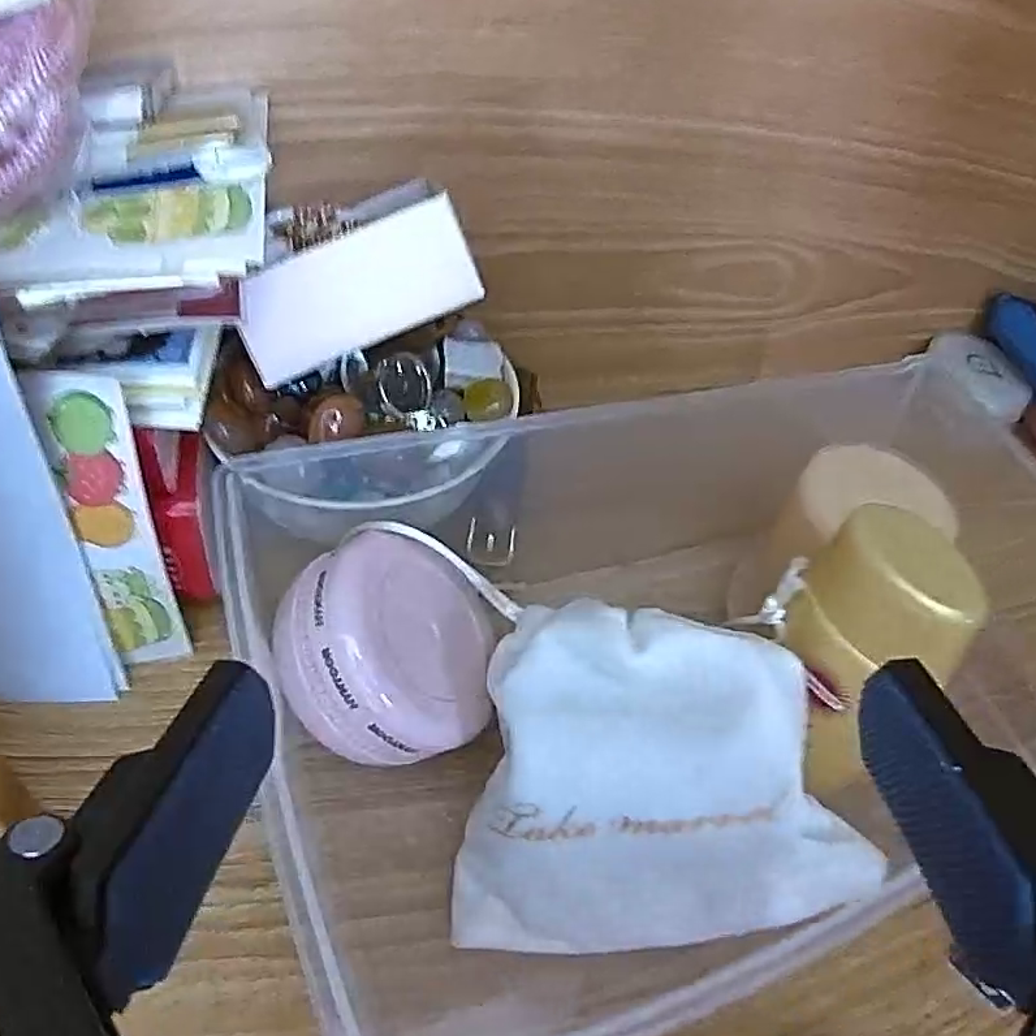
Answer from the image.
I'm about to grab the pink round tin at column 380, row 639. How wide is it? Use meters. about 0.060 m
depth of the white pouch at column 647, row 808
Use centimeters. about 16.7 cm
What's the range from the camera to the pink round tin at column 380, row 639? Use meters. about 0.185 m
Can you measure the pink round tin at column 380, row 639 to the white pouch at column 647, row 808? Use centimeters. about 7.4 cm
